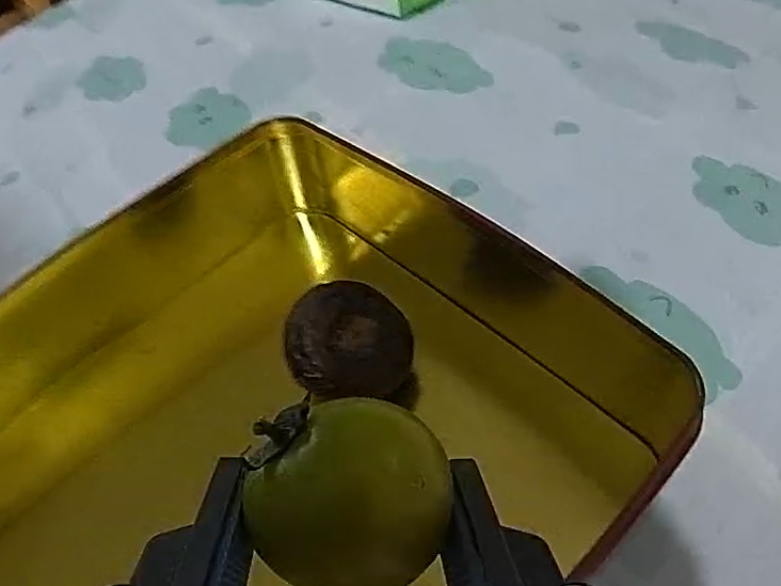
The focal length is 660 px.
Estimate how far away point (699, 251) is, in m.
0.223
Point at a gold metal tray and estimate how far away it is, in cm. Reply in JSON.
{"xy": [6, 482], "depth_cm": 20.7}
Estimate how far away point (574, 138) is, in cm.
27.3
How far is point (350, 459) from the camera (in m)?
0.100
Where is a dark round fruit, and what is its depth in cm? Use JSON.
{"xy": [345, 333], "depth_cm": 19.4}
